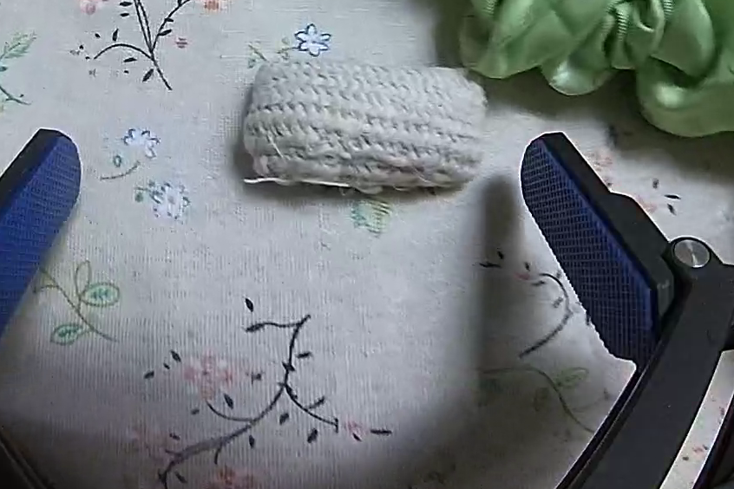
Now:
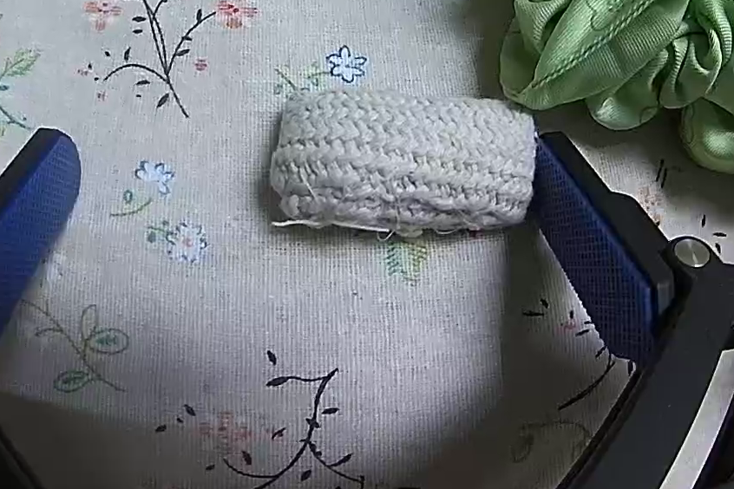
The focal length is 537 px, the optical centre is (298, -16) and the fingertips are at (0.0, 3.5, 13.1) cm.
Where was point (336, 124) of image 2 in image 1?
[298, 91]
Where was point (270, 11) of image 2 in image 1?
out of view
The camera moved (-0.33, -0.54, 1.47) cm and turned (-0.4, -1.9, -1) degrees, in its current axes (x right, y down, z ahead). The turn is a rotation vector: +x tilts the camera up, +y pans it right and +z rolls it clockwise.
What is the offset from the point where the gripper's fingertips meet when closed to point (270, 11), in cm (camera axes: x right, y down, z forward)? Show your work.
Match in image 1: out of view, so can't triangulate
Depth ≈ 13.8 cm
Right of the camera = (x − centre x) × depth ÷ focal length = (270 − 298) × 13.8 ÷ 537 = -0.7 cm
Down from the camera = (y − centre y) × depth ÷ focal length = (11 − (-16)) × 13.8 ÷ 537 = 0.7 cm
From the fingertips = (right, down, depth) − fingertips = (-0.7, 0.7, 13.8) − (0.0, 3.5, 13.1) = (-0.7, -2.8, 0.7) cm
Is that point where the fingertips would close? no
